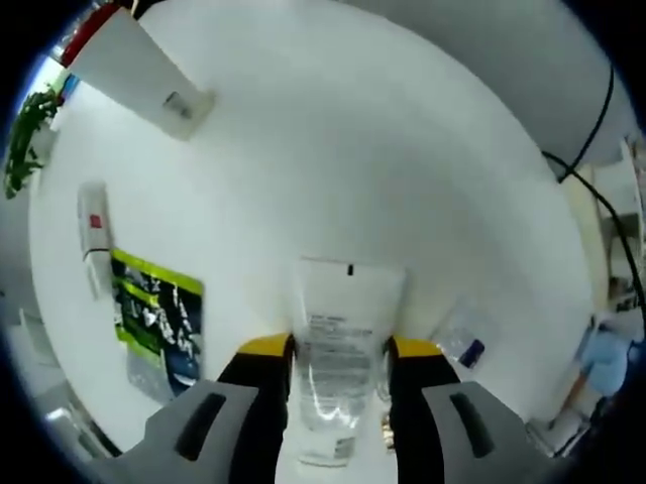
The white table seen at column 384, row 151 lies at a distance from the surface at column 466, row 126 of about 0.079 metres.
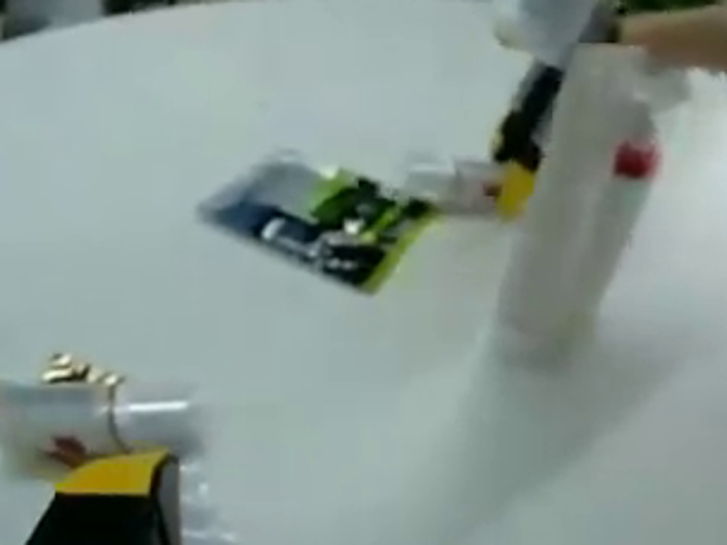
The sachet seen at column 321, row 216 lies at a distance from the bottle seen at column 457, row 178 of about 0.110 metres.
